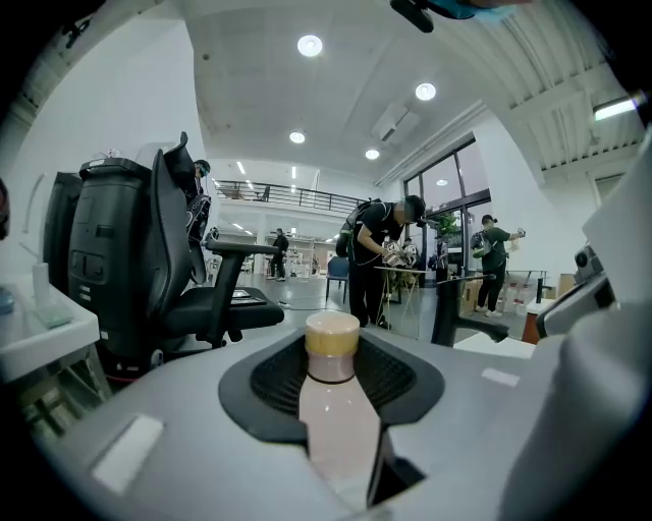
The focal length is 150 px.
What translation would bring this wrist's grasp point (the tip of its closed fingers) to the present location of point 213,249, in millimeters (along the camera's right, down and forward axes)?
(-347, -76, 282)

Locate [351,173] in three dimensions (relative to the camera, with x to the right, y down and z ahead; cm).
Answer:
(101.5, -357.9, 601.5)

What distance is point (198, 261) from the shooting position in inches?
47.93

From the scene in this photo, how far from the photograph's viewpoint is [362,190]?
6100 millimetres

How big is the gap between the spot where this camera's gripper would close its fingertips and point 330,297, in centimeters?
276.7

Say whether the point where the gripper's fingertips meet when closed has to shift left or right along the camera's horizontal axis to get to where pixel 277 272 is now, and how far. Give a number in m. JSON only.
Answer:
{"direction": "left", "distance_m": 1.625}

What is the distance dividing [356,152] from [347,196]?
176.5 centimetres

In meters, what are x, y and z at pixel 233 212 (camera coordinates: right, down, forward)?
(-3.329, -1.603, 4.816)

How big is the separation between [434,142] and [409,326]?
5.273 meters

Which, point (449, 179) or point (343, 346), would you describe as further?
point (449, 179)

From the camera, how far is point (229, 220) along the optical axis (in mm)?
4983

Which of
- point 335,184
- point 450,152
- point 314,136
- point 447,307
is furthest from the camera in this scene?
point 335,184

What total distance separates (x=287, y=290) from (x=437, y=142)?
597.7cm

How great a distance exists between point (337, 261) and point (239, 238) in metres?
4.338

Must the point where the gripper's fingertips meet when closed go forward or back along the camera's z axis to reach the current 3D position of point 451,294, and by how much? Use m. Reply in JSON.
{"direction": "forward", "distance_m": 0.084}

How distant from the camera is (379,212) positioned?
1.290 meters

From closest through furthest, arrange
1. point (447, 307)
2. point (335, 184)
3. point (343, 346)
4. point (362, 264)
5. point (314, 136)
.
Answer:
point (343, 346) → point (447, 307) → point (362, 264) → point (314, 136) → point (335, 184)

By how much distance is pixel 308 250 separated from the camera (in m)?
5.608

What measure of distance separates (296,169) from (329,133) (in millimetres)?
1877

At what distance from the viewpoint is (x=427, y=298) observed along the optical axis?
305.3 cm

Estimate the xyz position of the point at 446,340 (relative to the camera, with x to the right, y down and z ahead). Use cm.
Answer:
(18.7, 13.2, 18.9)

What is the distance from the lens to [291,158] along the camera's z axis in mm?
5254

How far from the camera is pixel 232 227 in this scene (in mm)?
5047

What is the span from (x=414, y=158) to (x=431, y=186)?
3.833ft

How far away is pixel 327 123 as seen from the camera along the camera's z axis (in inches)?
158.75

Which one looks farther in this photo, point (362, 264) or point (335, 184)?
point (335, 184)

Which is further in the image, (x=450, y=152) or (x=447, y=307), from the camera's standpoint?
(x=450, y=152)
